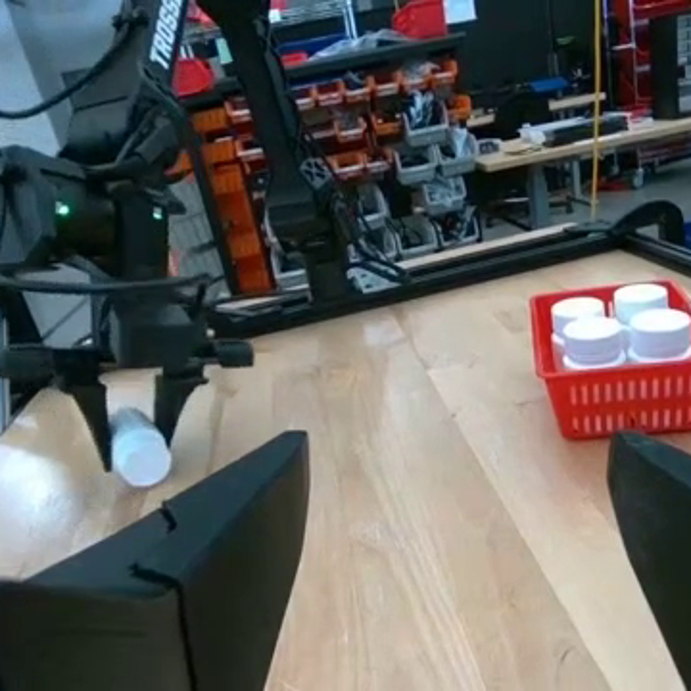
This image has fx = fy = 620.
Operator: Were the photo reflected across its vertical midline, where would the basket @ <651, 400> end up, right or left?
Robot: left
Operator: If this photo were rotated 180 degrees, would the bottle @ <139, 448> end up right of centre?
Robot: yes
